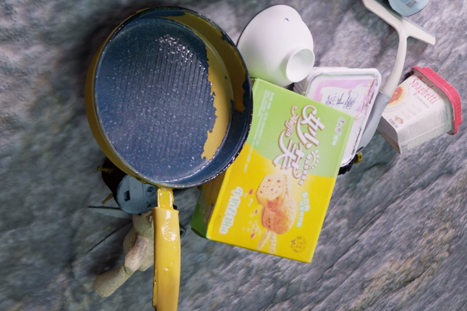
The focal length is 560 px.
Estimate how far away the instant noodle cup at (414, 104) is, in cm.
99.4
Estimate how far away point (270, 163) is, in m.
0.696
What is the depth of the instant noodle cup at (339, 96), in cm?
85.4
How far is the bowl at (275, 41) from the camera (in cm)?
74.5
